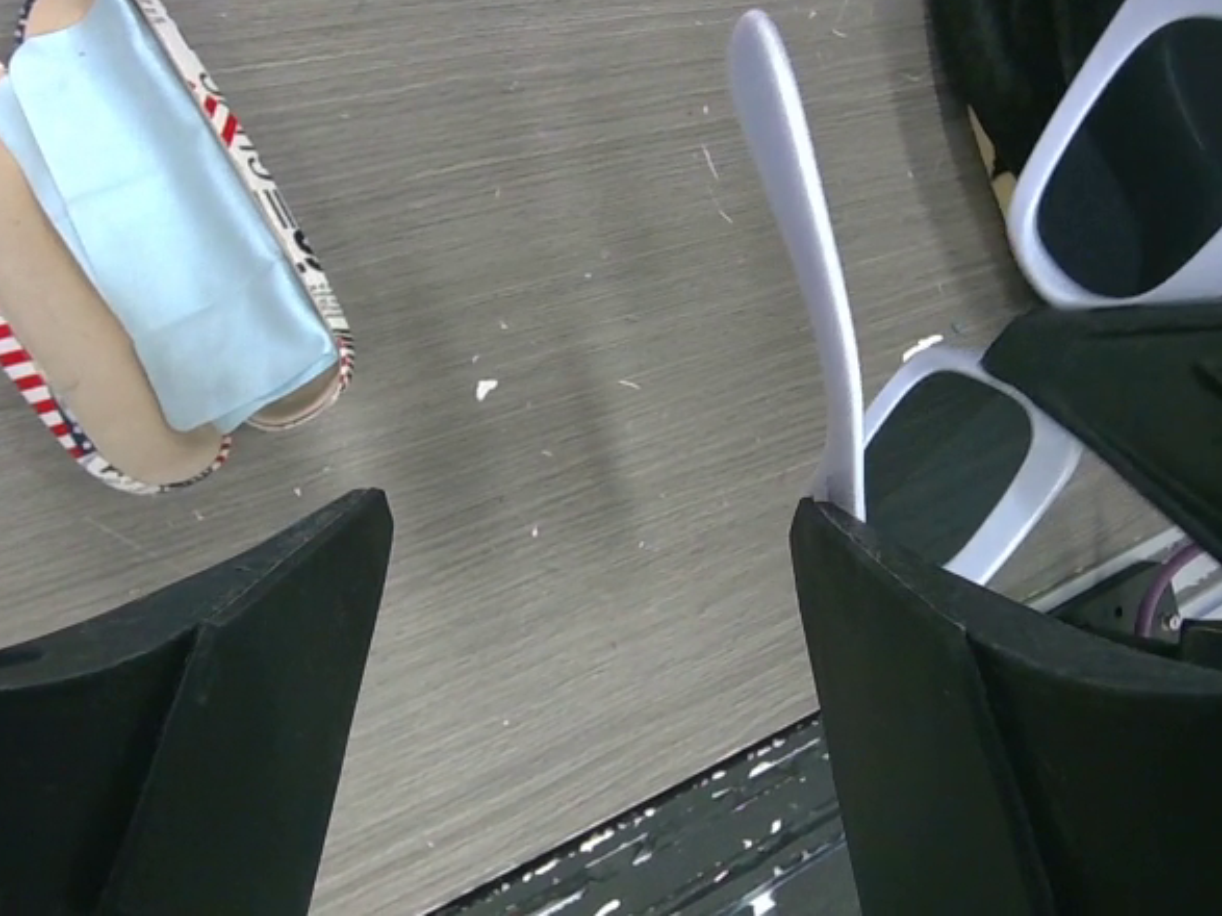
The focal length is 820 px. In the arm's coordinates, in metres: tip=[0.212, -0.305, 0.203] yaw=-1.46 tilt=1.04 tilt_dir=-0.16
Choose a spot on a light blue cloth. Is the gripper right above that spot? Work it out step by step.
Light blue cloth: pixel (125, 165)
Going straight down, the gripper lands at: (397, 505)
Error right in the image ≈ -0.098 m
Error up in the image ≈ 0.114 m
Image right, in the arm's axes = (cos(yaw), sin(yaw)) = (cos(-1.46), sin(-1.46)) = (0.111, -0.994)
Image up, in the arm's axes = (-sin(yaw), cos(yaw)) = (0.994, 0.111)
Move = error right · image right + error up · image up = -0.098 · (0.111, -0.994) + 0.114 · (0.994, 0.111) = (0.102, 0.110) m
Goal = tip + move = (0.212, -0.305) + (0.102, 0.110) = (0.314, -0.195) m
Length of the move = √(0.102² + 0.110²) = 0.150 m
Lined up (within 0.02 m)? 0.150 ≥ 0.02, so no
